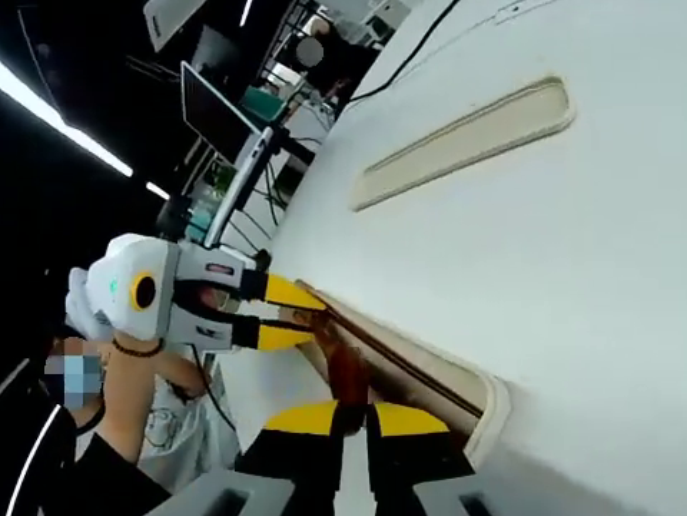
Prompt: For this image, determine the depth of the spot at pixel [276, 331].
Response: around 24.2 centimetres

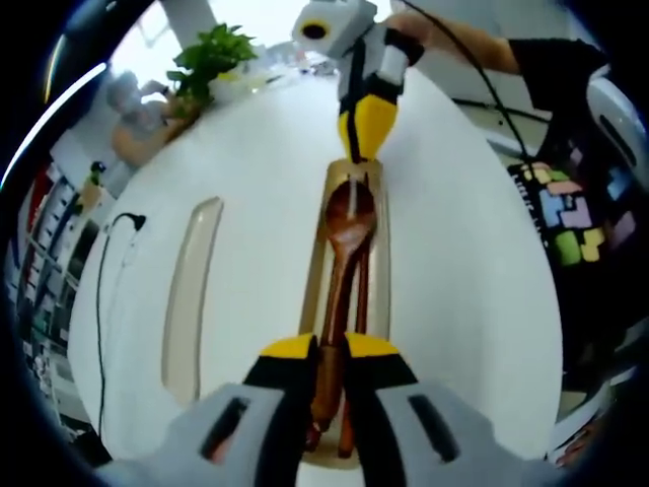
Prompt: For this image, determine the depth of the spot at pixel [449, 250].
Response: around 14.3 centimetres

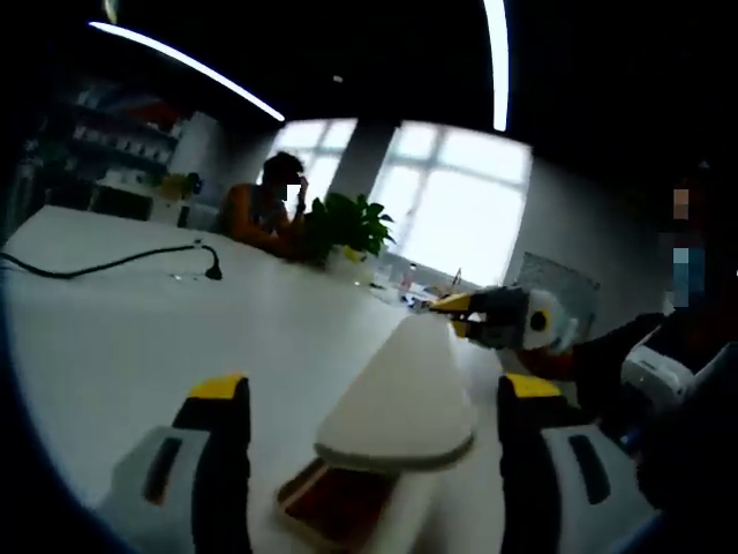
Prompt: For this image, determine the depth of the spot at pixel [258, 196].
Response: around 116.9 centimetres

